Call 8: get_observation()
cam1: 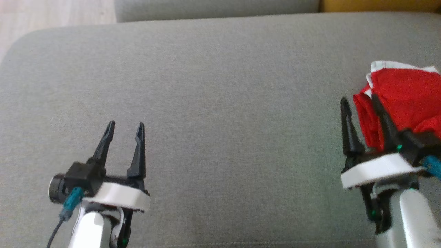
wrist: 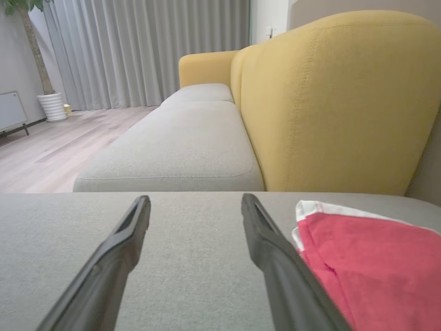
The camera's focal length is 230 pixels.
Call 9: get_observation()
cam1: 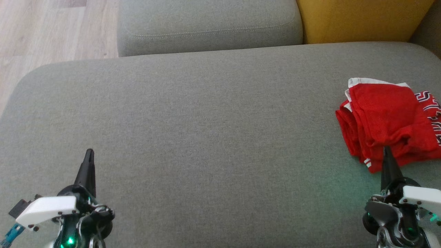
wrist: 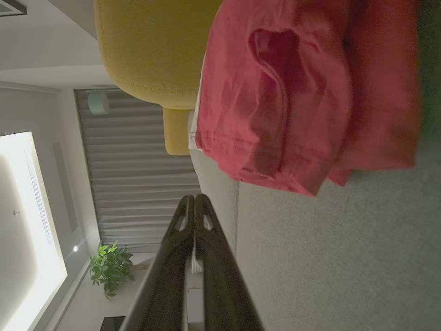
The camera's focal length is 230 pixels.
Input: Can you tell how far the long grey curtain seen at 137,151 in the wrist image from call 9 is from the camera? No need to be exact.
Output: The long grey curtain seen at 137,151 in the wrist image from call 9 lies at roughly 3808 millimeters from the camera.
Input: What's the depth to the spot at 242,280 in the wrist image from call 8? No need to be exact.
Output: The spot at 242,280 in the wrist image from call 8 is at a depth of 248 millimeters.
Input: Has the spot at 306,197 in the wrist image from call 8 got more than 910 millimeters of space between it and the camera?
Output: no
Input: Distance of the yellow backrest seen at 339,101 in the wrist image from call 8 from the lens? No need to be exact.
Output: Along the camera's viewing axis, the yellow backrest seen at 339,101 in the wrist image from call 8 is 470 millimeters out.
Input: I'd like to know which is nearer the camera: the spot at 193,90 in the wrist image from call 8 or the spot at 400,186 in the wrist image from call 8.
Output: The nearer to the camera, of the spot at 193,90 in the wrist image from call 8 and the spot at 400,186 in the wrist image from call 8, is the spot at 400,186 in the wrist image from call 8.
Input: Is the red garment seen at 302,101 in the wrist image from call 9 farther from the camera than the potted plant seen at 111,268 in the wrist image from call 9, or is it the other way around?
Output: Ranking the red garment seen at 302,101 in the wrist image from call 9 and the potted plant seen at 111,268 in the wrist image from call 9 by depth, the farther comes out as the potted plant.
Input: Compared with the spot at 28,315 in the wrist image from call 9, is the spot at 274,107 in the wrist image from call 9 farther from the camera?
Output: no
